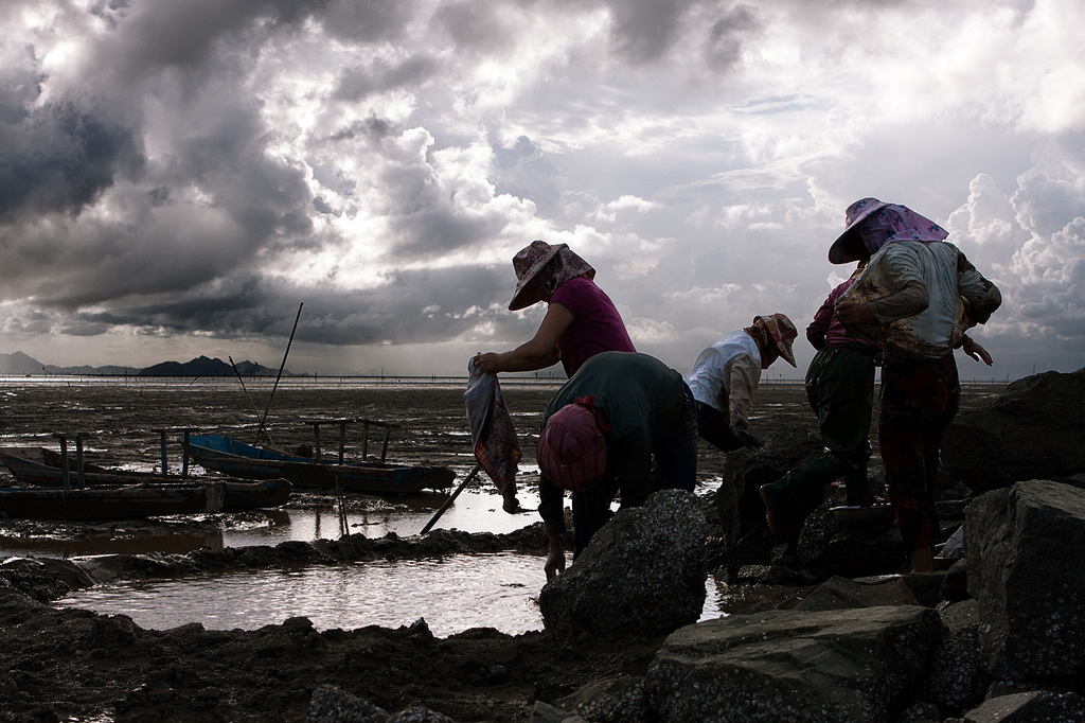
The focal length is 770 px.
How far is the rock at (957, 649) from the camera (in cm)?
248.2
